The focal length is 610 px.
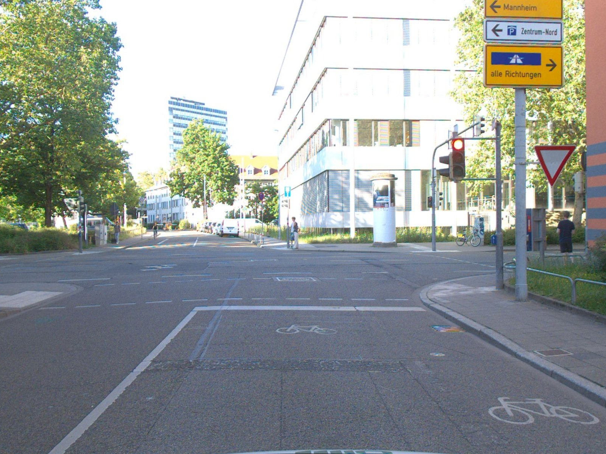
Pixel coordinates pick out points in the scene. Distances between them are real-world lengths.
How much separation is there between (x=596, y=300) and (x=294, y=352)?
5.27 meters

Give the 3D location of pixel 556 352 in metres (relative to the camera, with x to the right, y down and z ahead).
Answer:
(3.03, 1.44, 7.28)

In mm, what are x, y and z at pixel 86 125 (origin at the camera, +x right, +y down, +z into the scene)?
(-12227, -5502, 34763)

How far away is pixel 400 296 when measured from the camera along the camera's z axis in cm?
1318

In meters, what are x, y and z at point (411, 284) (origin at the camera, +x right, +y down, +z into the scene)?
(2.74, 1.39, 15.49)

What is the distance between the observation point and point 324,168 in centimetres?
4781

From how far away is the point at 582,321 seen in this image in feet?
29.3

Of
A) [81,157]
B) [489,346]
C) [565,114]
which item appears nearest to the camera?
[489,346]

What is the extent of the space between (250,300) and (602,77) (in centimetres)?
1139

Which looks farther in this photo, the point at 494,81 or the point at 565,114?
the point at 565,114

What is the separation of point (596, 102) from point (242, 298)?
1128 cm

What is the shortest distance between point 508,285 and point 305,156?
163 feet

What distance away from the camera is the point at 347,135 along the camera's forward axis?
47.3 meters

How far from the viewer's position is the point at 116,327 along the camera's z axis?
953 centimetres

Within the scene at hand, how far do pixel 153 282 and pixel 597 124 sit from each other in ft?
42.2

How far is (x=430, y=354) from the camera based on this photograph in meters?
7.42

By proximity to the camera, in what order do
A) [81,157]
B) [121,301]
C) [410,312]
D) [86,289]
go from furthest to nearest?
[81,157] > [86,289] > [121,301] > [410,312]

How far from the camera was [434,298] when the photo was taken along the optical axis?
41.4 ft

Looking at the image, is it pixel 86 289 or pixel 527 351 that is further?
pixel 86 289

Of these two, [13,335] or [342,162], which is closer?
[13,335]

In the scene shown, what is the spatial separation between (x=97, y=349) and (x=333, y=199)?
39.7m

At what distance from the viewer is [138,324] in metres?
9.68

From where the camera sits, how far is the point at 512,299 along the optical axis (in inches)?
452
